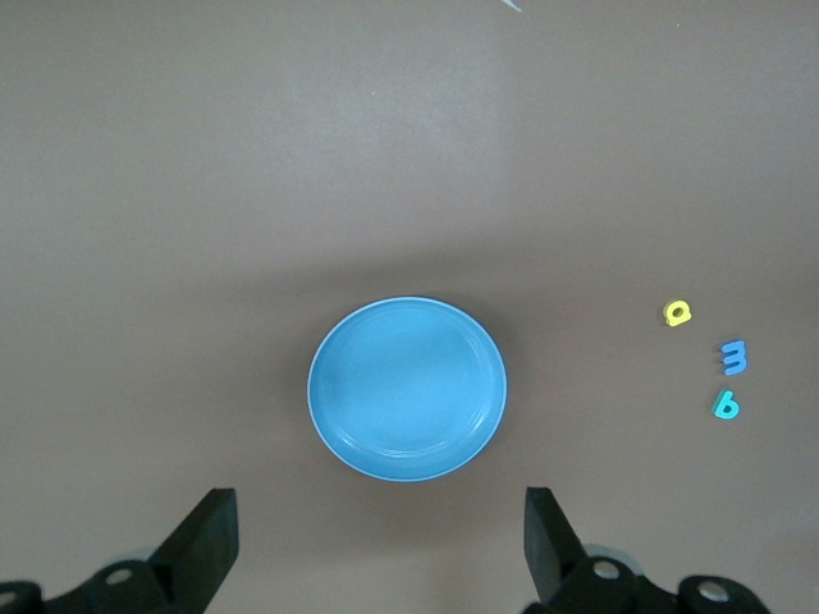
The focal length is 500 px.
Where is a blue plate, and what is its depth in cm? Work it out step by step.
Location: (407, 374)
Edges: (309, 388), (506, 388)
Apparent size = 506 − 309 = 197 px
Actual size ≈ 19.8 cm
Distance from the camera = focal length × actual size ÷ apparent size = 500 × 19.8 ÷ 197 = 50.3 cm
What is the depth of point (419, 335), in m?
0.501
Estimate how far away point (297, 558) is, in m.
0.565
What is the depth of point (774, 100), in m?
0.466
